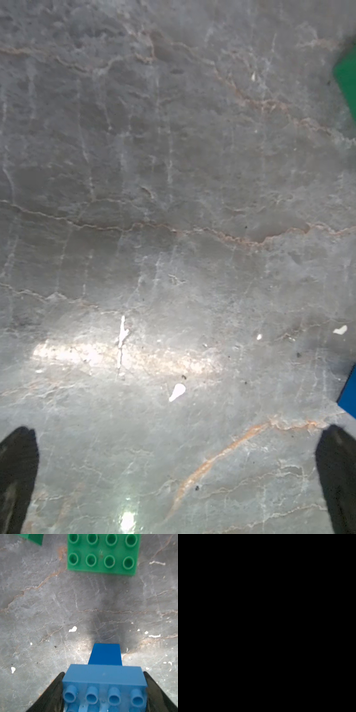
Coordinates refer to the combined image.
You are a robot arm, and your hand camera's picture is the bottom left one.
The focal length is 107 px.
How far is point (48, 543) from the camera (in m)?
0.116
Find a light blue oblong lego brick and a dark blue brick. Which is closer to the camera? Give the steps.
Light blue oblong lego brick: pixel (104, 679), depth ≈ 7.8 cm
Dark blue brick: pixel (106, 654), depth ≈ 11.3 cm
Compare the depths: 7.8 < 11.3
Closer: light blue oblong lego brick
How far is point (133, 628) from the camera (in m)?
0.126
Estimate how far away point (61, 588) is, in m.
0.125
